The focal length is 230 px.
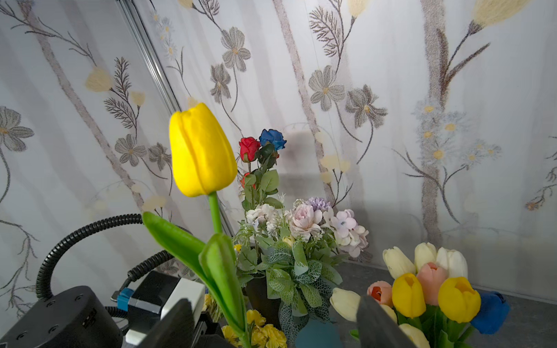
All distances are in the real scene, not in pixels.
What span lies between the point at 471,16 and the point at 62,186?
102.5cm

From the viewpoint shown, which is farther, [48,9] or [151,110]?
[151,110]

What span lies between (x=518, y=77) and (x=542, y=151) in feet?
0.467

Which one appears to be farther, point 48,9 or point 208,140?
point 48,9

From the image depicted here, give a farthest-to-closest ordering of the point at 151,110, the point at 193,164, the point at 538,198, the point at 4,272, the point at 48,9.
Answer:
the point at 151,110 > the point at 48,9 > the point at 4,272 > the point at 538,198 > the point at 193,164

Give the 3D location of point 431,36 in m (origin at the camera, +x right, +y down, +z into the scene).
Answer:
(0.289, -0.243, 0.460)

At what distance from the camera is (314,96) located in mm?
628

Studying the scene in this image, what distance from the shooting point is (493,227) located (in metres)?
0.541

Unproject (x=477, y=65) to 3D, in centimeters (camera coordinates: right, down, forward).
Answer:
(36.1, -18.3, 44.3)

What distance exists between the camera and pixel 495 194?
515 millimetres

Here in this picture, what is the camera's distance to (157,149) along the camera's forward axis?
34.24 inches

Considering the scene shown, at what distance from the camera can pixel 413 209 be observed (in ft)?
2.026

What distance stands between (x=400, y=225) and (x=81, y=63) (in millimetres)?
1026

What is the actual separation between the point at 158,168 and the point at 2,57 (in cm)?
46.0

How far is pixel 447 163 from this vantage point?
53.5 centimetres

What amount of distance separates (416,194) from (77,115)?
0.974 metres

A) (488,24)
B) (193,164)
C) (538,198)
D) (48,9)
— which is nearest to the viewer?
(193,164)

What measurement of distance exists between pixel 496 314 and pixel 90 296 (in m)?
0.403

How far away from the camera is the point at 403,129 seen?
1.813 feet

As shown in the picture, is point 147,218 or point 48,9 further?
point 48,9

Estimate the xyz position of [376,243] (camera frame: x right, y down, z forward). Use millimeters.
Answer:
(294, 196, 713)

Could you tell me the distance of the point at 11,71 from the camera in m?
0.577

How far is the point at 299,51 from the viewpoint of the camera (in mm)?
599
